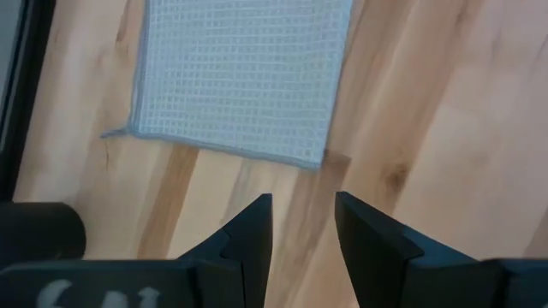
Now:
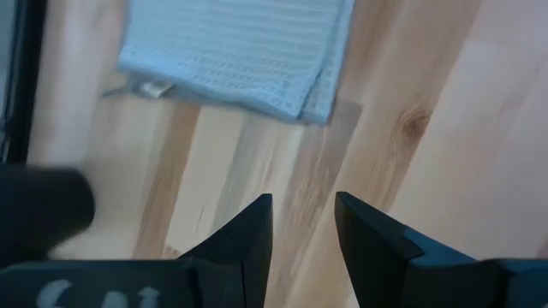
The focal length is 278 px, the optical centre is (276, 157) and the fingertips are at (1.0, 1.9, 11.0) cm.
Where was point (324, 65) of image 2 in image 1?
[316, 118]
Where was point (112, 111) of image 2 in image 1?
[110, 150]
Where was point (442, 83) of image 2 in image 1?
[420, 141]
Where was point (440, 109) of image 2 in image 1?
[420, 161]
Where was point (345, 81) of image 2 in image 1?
[334, 137]
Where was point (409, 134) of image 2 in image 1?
[392, 186]
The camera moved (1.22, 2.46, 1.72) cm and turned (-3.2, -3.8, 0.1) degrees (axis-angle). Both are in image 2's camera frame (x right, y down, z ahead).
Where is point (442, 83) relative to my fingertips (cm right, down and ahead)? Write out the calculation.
Same point in image 1: (420, 141)
Lens distortion: small
Corrected for the turn = (420, 141) rotated by (3.2, 3.8, -0.1) degrees = (445, 124)
Parallax in y = 124 − 83 = 41 px
Pixels from centre = 124 − 157 = -33 px
Depth = (focal length × move down − pixels from centre × move ahead) / parallax = (278 × 2.46 − (-33) × 1.72) / 41 = (683.88 − (-56.76)) / 41 = 740.64 / 41 = 18.1 cm
Right of the camera = (x − centre x) × depth / focal length = (442 − 276) × 18.1 / 278 = 10.8 cm
Down from the camera = (y − centre y) × depth / focal length = (83 − 157) × 18.1 / 278 = -4.8 cm
From the fingertips = (right, down, depth) − fingertips = (10.8, -4.8, 18.1) − (1.0, 1.9, 11.0) = (9.8, -6.7, 7.1) cm
Between the fingers? no
